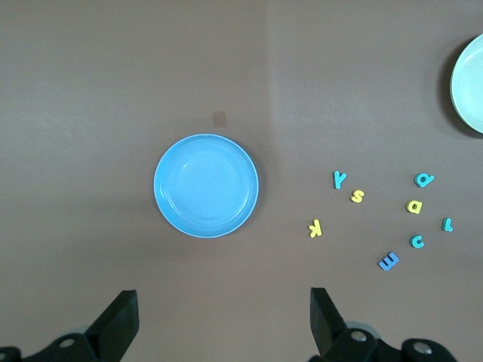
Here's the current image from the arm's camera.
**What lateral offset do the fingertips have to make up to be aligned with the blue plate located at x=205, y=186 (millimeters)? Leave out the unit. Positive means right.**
-65

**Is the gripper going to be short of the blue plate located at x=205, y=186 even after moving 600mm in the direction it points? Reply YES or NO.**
NO.

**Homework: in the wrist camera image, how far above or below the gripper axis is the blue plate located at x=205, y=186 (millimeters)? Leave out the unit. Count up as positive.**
+22

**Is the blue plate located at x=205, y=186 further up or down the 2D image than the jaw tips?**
Up.

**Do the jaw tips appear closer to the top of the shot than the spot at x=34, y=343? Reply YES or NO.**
YES.

